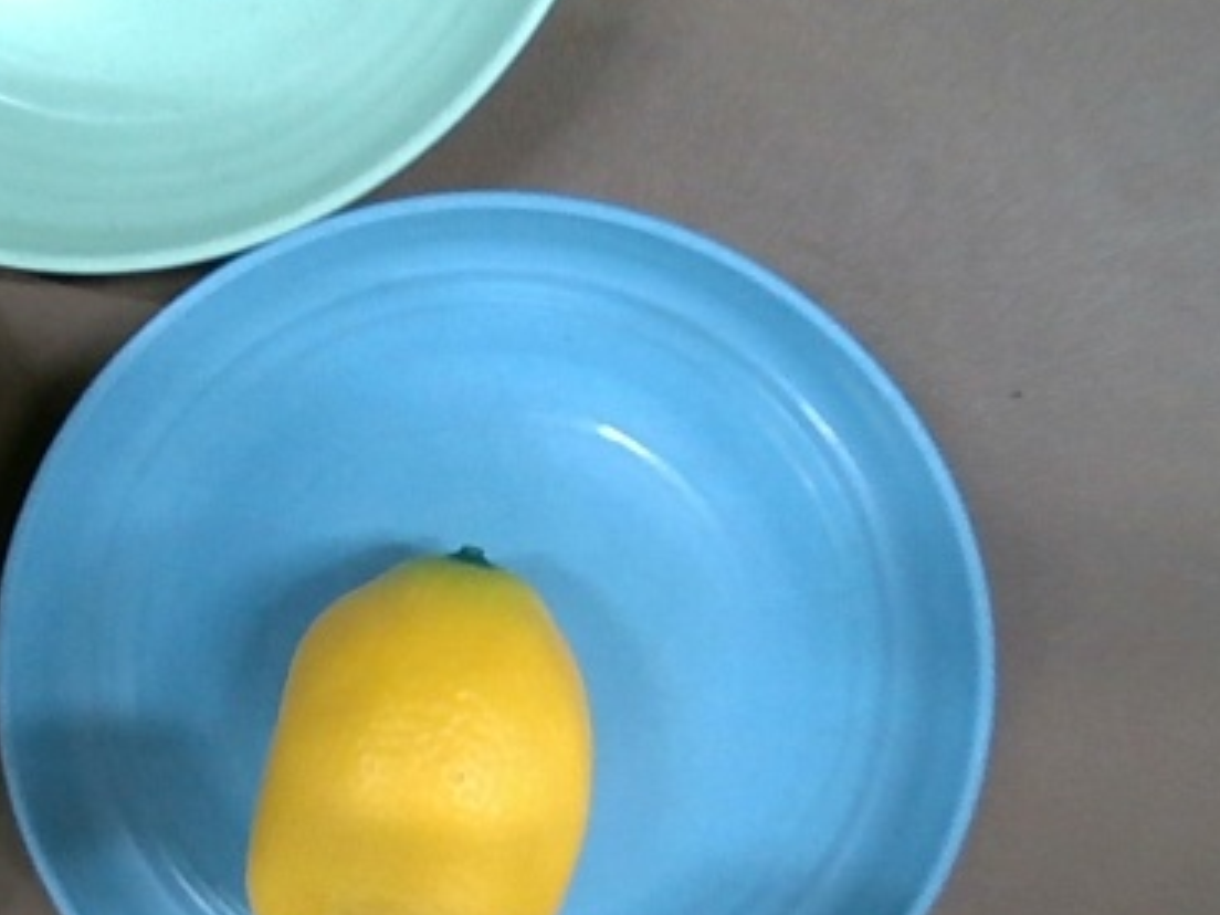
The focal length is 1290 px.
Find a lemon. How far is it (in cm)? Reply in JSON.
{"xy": [422, 784], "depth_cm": 21.6}
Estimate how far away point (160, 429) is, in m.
0.248
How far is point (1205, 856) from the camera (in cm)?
28.3
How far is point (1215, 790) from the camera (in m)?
0.280
